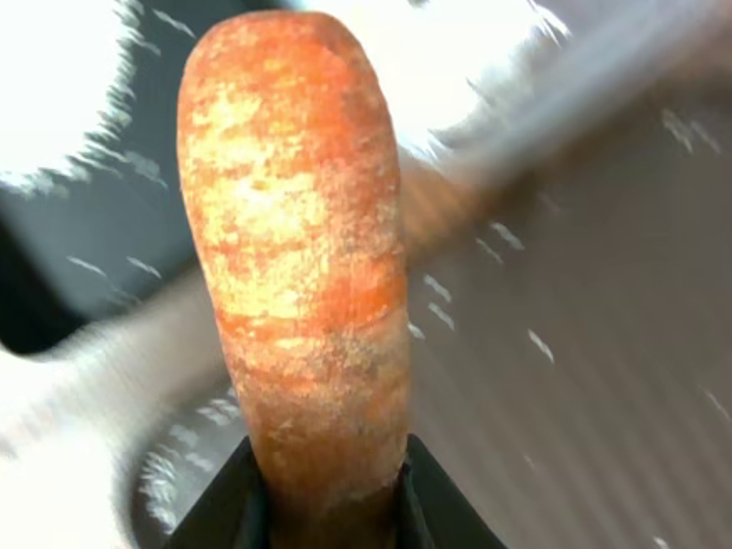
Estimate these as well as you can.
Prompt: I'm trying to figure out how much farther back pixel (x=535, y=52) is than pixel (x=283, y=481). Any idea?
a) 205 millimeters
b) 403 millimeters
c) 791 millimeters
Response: a

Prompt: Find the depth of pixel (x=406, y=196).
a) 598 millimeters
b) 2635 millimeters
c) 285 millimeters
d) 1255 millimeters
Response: c

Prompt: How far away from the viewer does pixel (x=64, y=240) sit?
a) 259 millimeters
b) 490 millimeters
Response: a

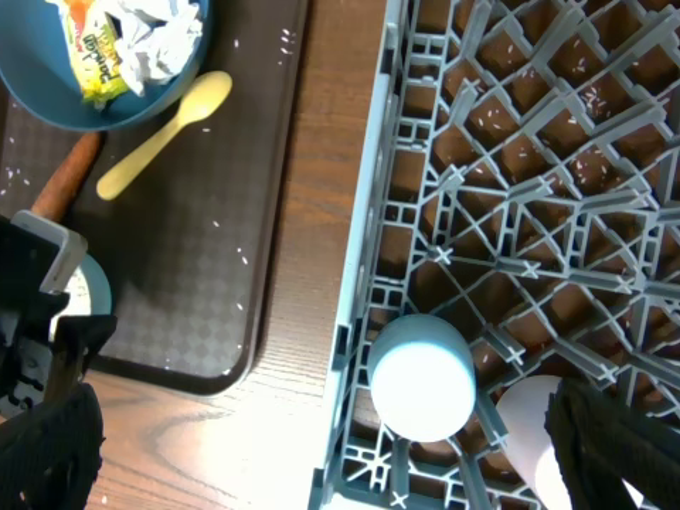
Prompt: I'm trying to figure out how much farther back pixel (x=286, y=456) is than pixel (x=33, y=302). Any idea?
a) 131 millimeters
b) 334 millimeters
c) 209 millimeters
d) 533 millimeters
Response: a

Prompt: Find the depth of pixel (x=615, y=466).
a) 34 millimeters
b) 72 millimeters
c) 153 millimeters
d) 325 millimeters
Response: b

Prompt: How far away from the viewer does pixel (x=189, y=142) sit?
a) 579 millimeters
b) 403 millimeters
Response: b

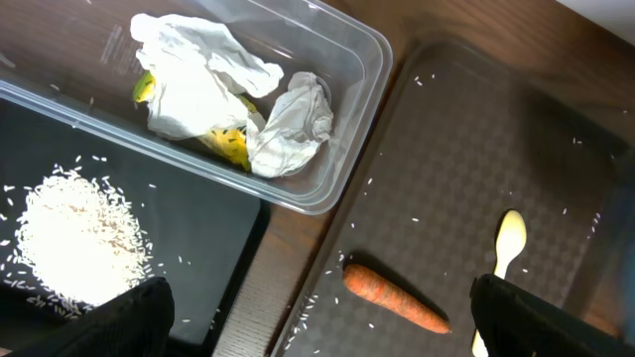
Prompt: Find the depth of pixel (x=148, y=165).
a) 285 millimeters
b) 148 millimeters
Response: a

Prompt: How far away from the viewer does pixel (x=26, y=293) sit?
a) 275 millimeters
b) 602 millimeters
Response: a

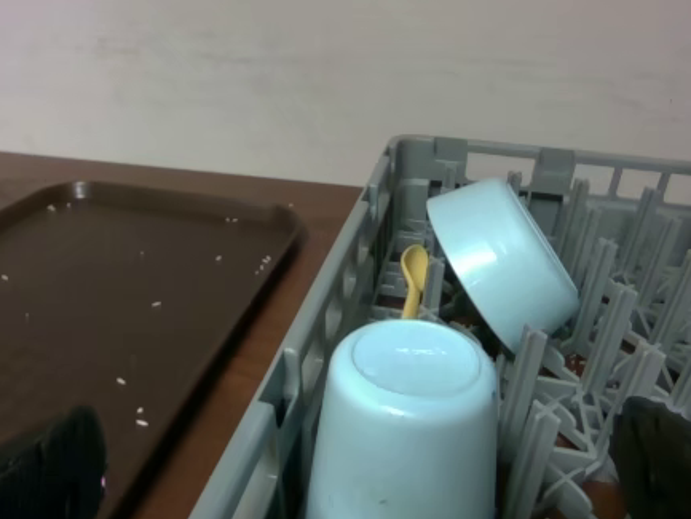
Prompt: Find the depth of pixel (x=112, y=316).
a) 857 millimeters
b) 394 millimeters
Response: b

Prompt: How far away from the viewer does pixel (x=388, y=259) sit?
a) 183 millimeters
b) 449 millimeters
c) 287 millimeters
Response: b

